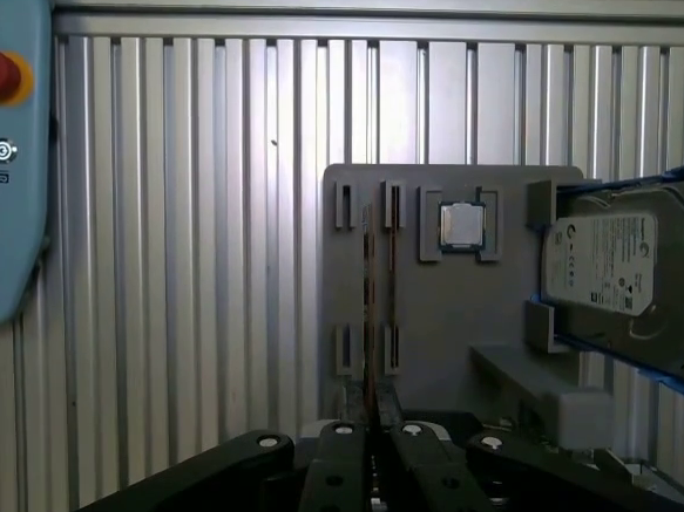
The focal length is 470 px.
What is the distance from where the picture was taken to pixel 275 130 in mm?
360

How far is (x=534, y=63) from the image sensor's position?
36.7cm

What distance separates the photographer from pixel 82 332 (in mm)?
359

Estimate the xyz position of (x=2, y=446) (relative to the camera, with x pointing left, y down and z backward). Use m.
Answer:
(0.270, 0.153, -0.362)

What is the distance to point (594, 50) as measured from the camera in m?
0.372

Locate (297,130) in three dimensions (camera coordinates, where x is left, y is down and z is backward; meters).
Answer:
(0.035, -0.098, -0.361)

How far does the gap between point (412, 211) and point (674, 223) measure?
16.8 centimetres

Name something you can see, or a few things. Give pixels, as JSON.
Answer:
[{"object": "ram", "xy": [368, 295]}]

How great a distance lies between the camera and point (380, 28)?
14.18 inches

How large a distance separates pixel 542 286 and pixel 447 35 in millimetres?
210

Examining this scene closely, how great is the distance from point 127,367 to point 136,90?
217mm

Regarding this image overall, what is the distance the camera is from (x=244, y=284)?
36.5 cm

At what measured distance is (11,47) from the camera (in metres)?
0.308

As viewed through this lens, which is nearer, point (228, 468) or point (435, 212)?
point (228, 468)

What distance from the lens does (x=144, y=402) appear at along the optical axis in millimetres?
367

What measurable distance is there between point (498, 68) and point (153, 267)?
314 mm

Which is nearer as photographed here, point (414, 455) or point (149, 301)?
point (414, 455)

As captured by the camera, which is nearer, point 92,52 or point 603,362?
point 92,52
